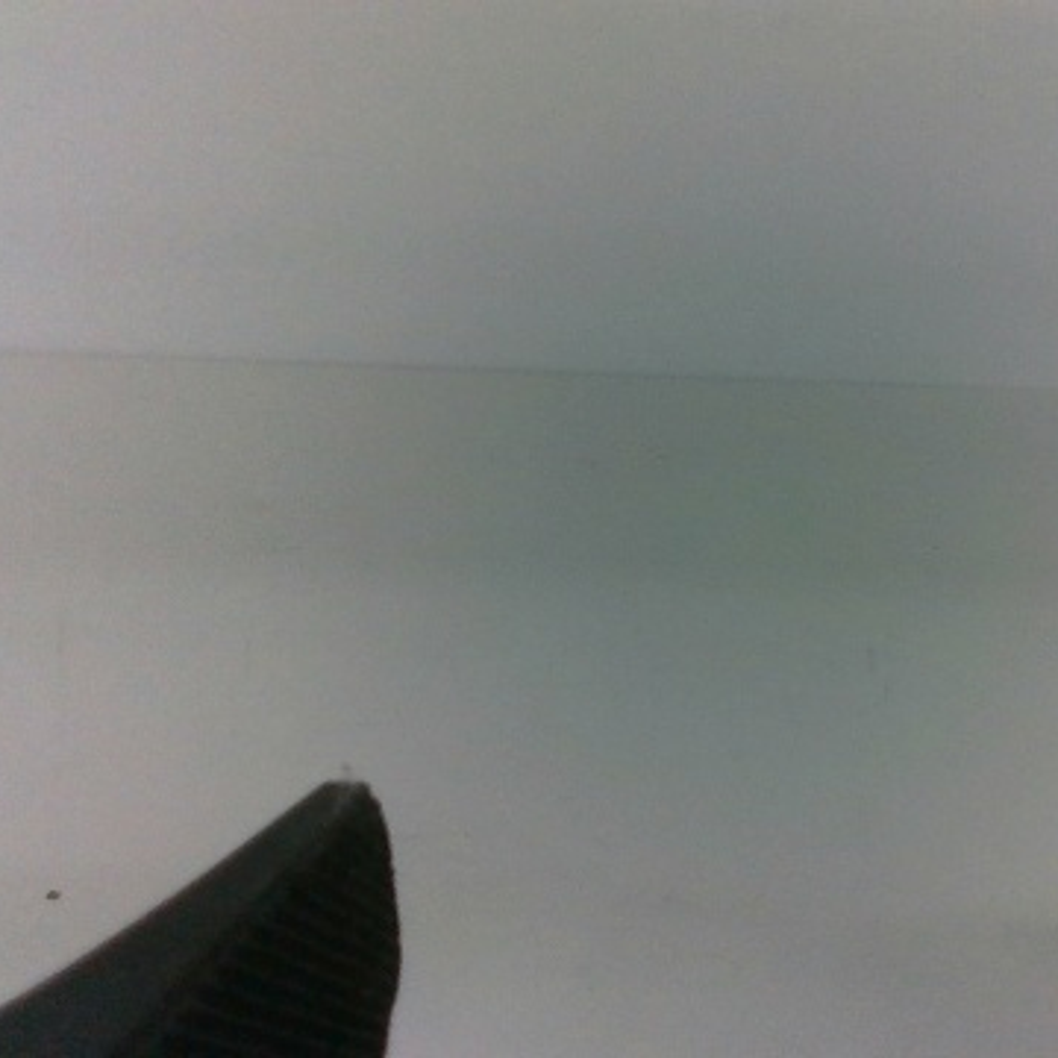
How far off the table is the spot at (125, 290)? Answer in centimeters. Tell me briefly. The spot at (125, 290) is 3.3cm above the table.
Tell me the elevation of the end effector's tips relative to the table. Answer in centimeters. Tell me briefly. The fingertips are 15.9cm off the table.
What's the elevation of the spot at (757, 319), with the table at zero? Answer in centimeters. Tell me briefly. The spot at (757, 319) is 3.2cm above the table.
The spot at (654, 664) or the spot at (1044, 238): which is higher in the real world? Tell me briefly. Of the spot at (654, 664) and the spot at (1044, 238), the spot at (1044, 238) is higher.
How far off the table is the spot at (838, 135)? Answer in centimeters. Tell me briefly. The spot at (838, 135) is 11.9cm above the table.
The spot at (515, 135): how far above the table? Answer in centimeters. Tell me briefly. Relative to the table, the height of the spot at (515, 135) is 11.3cm.
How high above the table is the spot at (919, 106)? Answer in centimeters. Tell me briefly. The spot at (919, 106) is 13.3cm above the table.
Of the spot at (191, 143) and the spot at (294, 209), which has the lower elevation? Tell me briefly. The one that's lower is the spot at (294, 209).
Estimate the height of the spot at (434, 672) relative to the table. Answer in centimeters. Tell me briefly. Measured up from the table, the spot at (434, 672) is at 0.0cm.
